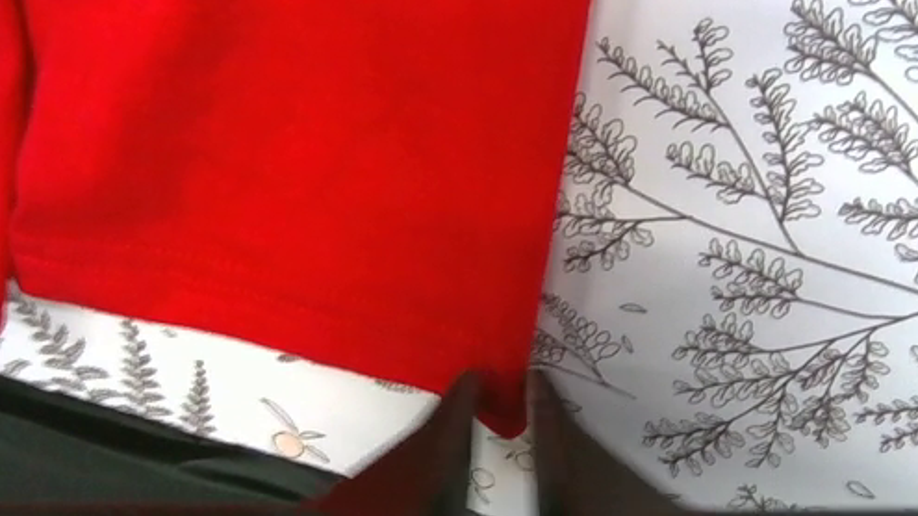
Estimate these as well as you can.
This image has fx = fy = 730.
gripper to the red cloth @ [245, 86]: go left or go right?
left
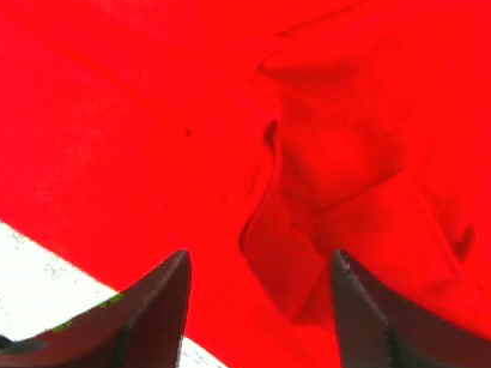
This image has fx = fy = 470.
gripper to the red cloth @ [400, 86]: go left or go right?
right
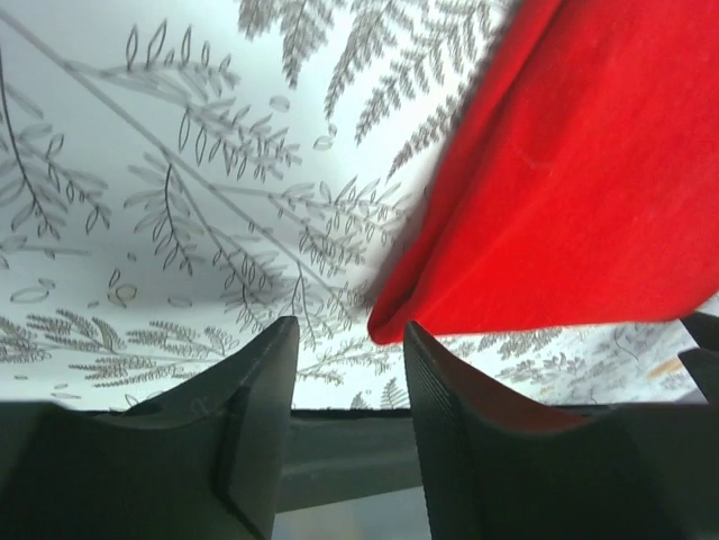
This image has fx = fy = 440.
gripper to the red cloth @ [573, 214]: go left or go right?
right
